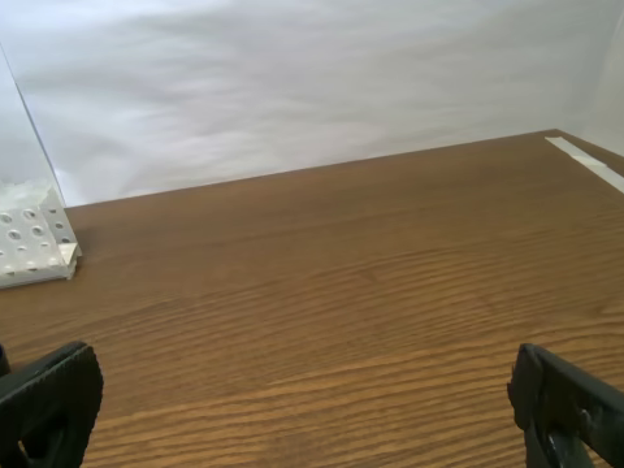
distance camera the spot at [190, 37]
0.530 m
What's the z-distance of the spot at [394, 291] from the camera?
0.394 m
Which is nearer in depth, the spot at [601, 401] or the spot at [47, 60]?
the spot at [601, 401]
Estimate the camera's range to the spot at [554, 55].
0.651 m
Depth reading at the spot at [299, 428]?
0.279 m
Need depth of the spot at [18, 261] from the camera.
0.432 m
